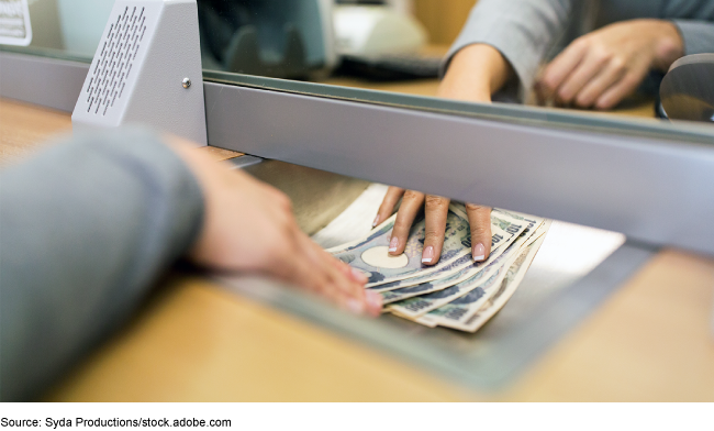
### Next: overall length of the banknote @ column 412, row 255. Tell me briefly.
I make the banknote @ column 412, row 255 about 14.6 cm.

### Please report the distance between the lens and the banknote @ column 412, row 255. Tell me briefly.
Depth: 52.0 cm.

